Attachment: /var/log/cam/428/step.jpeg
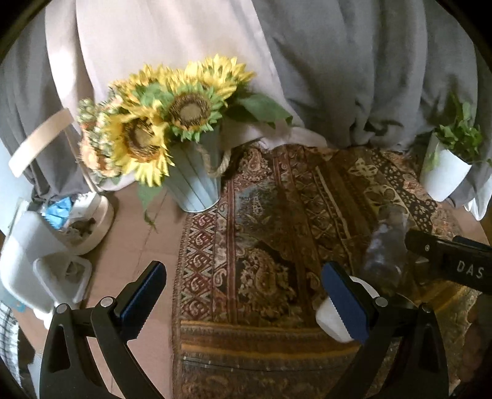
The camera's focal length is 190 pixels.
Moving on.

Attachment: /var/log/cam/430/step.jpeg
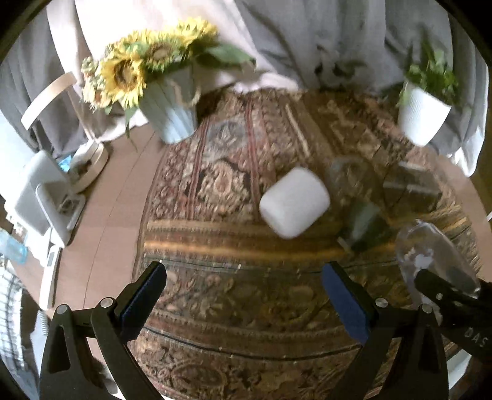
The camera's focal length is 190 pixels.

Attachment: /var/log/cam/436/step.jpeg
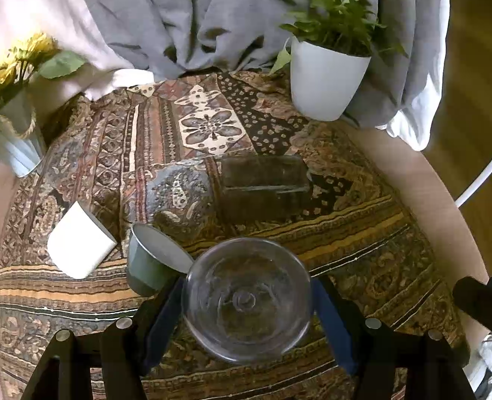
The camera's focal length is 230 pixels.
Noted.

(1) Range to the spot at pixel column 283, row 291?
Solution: 9.9 centimeters.
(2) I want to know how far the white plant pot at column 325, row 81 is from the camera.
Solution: 32.5 centimeters.
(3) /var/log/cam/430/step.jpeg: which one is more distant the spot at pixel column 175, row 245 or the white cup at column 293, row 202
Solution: The spot at pixel column 175, row 245.
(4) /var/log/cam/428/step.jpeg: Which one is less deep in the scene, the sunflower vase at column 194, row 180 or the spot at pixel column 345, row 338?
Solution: The spot at pixel column 345, row 338.
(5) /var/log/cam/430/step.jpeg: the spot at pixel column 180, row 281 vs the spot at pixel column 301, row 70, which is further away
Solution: The spot at pixel column 301, row 70.
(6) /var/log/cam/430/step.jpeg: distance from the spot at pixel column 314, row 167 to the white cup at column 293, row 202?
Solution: 13.3 centimeters.
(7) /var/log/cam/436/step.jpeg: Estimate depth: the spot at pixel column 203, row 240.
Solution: 24.3 centimeters.
